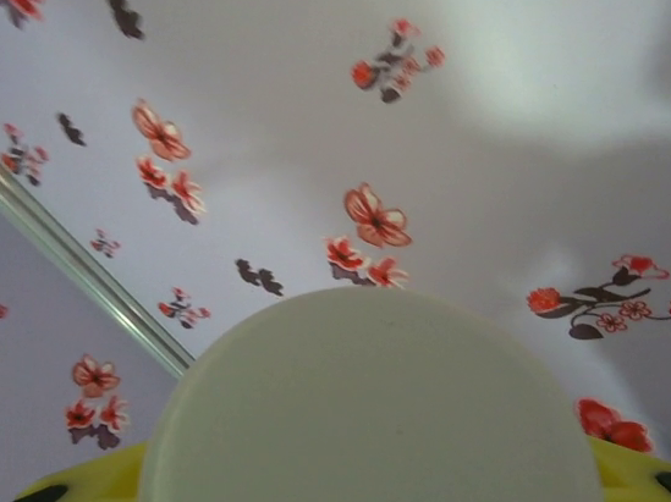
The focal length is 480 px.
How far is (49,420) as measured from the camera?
0.689m

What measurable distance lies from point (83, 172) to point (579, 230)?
568 millimetres

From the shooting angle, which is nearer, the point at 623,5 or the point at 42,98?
the point at 623,5

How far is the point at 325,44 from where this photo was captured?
0.340 m

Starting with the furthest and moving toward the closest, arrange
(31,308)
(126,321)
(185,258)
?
(126,321) > (31,308) > (185,258)

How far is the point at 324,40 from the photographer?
33.9cm

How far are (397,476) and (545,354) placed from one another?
16.65 inches

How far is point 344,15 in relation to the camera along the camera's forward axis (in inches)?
12.61

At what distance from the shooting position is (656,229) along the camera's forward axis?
1.008 ft

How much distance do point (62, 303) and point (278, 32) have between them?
1.909 ft

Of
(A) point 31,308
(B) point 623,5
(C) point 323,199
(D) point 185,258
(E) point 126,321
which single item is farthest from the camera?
(E) point 126,321

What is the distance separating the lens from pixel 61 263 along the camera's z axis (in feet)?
2.403

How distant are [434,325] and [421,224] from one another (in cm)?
34.3

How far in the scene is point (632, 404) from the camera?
1.362 feet

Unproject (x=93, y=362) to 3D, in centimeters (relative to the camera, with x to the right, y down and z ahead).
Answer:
(-37.1, 17.1, 74.1)

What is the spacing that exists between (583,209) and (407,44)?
0.166 m

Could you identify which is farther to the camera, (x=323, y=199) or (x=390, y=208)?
(x=323, y=199)

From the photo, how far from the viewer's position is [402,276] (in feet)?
1.487

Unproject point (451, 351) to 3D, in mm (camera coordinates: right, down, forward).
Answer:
(16, 13, 64)

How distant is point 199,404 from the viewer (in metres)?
0.060

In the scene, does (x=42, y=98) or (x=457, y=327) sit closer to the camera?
(x=457, y=327)

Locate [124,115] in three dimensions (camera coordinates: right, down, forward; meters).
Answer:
(-0.220, -0.141, 0.496)
